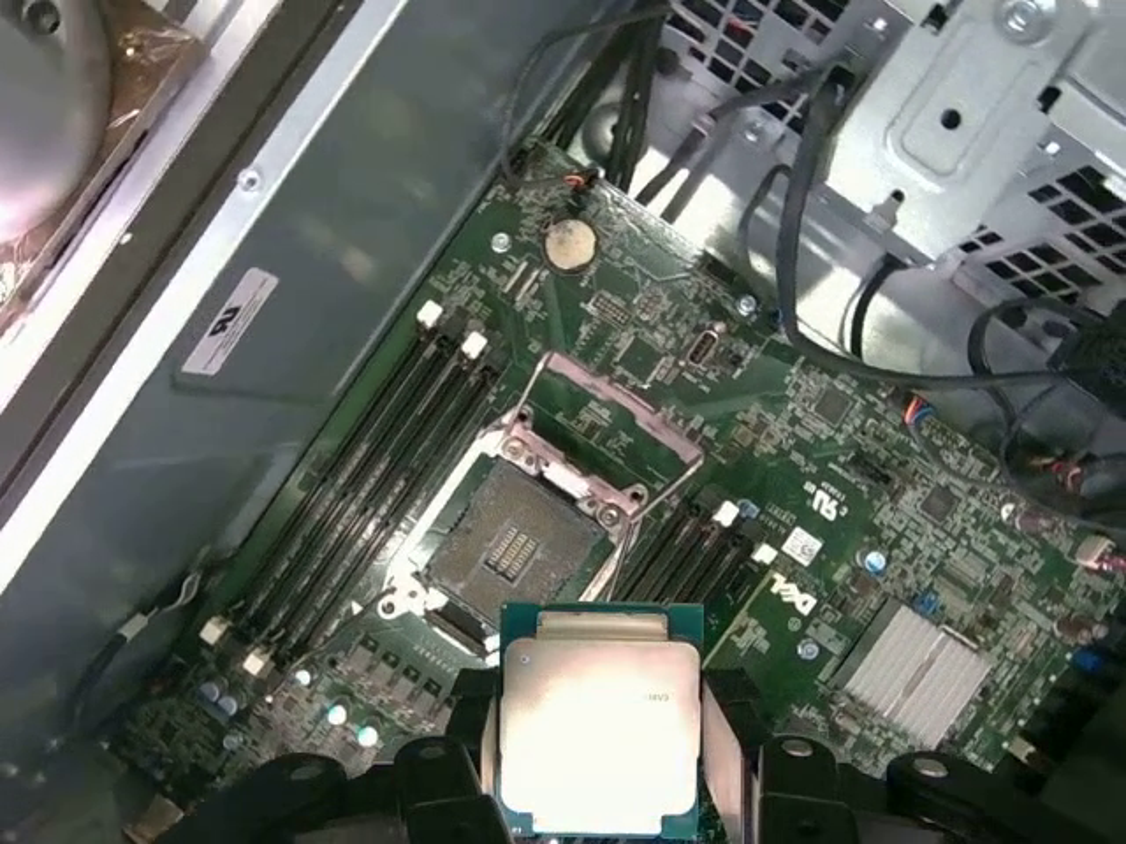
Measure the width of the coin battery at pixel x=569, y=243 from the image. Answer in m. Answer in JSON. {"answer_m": 0.020}
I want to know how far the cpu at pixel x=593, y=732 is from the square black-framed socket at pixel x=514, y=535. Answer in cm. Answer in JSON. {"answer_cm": 13.7}
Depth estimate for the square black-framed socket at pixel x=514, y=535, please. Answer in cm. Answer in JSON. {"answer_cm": 27.9}
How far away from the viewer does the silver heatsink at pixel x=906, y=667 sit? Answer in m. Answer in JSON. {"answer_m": 0.270}
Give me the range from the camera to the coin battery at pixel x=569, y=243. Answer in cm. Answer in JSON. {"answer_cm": 27.4}
